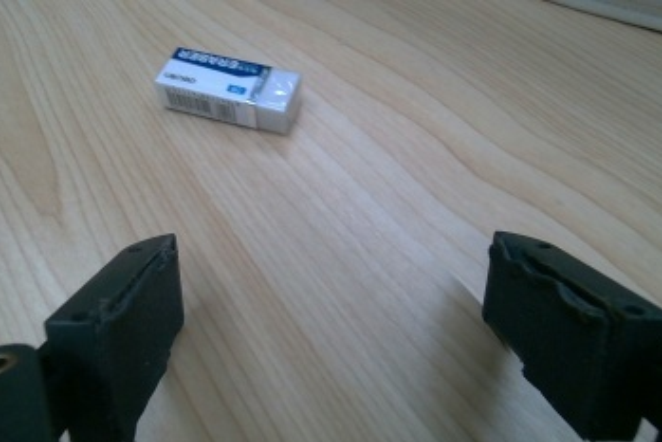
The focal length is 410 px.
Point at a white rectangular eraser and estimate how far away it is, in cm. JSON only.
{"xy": [239, 92], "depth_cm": 12.3}
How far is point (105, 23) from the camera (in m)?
0.158
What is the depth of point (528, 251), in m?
0.076
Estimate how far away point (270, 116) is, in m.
0.124
